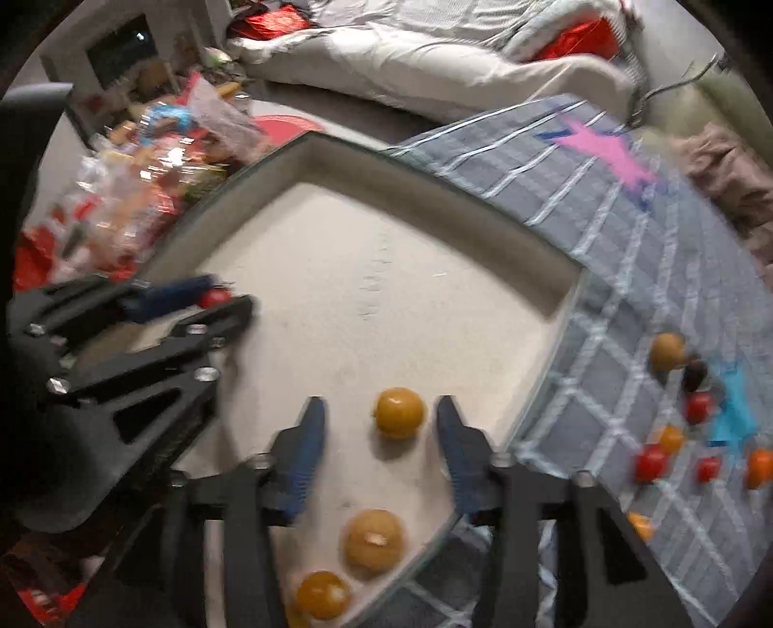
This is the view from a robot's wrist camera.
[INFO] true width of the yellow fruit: 2 centimetres
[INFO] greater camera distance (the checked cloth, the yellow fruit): the checked cloth
